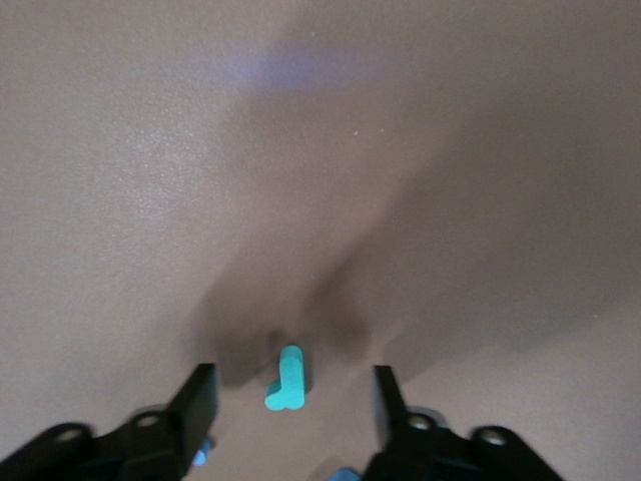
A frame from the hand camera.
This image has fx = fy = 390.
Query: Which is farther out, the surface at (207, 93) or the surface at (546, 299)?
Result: the surface at (546, 299)
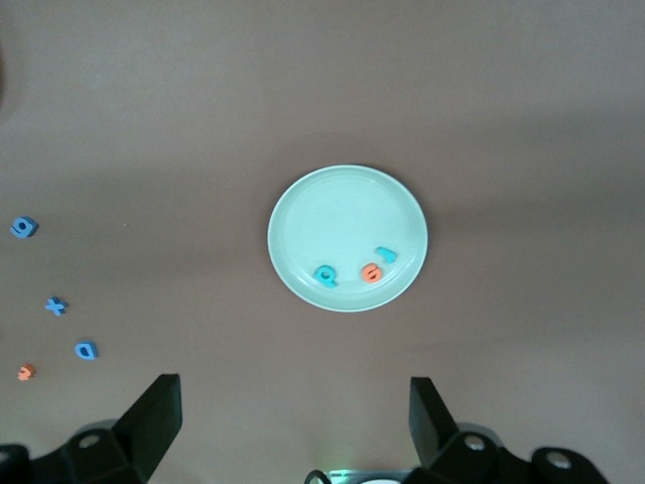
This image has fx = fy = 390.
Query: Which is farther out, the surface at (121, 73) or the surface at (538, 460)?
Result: the surface at (121, 73)
